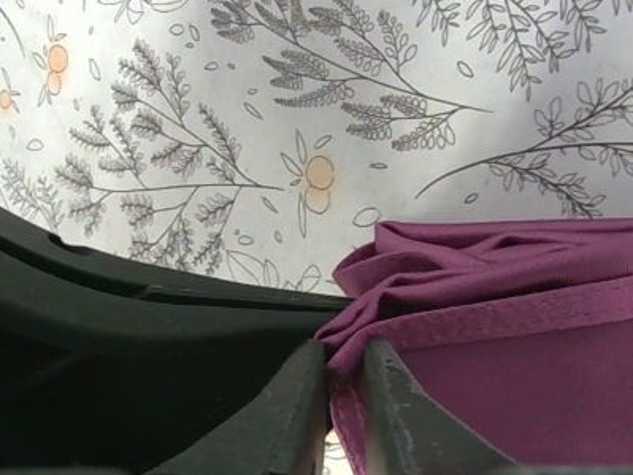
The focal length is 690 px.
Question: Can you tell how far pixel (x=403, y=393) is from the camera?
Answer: Pixel (x=403, y=393) sits about 4.2 inches away.

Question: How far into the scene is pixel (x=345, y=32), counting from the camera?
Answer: It's 8.0 inches away.

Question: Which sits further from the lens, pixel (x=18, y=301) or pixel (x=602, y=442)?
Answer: The more distant is pixel (x=602, y=442).

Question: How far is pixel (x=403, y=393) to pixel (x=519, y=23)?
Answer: They're about 4.3 inches apart.

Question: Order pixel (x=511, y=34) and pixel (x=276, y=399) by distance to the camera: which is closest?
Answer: Pixel (x=276, y=399), by the look of it.

